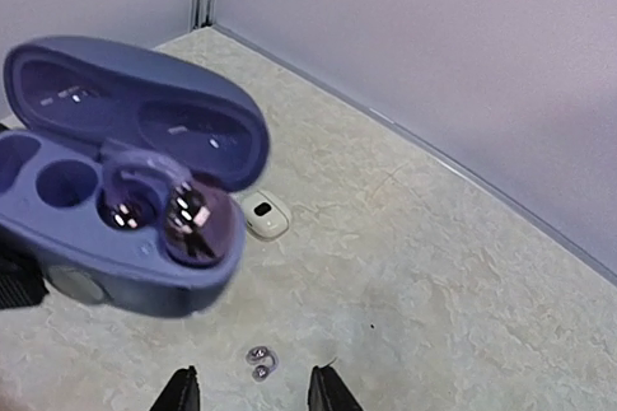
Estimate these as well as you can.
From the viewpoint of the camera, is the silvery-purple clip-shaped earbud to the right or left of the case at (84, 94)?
right
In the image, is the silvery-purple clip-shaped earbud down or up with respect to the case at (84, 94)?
down
